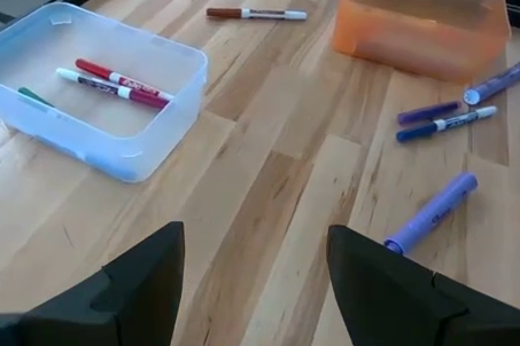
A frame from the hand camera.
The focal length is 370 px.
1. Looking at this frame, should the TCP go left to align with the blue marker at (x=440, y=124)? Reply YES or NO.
NO.
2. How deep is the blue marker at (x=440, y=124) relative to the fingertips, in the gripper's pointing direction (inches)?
11.2 in.
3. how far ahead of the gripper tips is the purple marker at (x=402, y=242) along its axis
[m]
0.159 m.
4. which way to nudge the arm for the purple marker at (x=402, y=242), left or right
Right.
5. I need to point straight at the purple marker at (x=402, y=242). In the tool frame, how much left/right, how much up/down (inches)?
Right 4.9 in / down 3.5 in.
